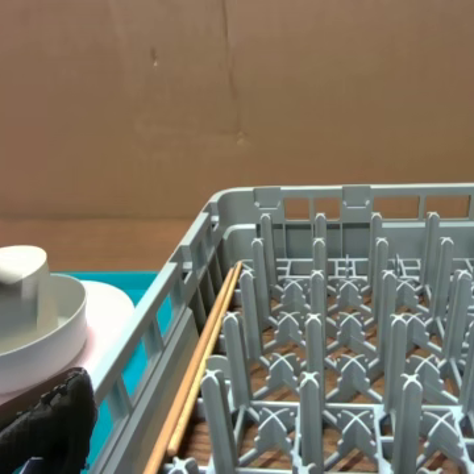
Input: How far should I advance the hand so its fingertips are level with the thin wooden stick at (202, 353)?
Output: roughly 194 millimetres
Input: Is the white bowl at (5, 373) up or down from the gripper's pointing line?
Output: down
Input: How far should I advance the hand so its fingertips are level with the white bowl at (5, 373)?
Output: roughly 169 millimetres
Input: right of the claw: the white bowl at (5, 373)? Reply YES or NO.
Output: NO
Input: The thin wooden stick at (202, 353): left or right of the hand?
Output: left
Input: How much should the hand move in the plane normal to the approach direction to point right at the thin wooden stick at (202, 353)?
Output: left: 75 millimetres, down: 152 millimetres
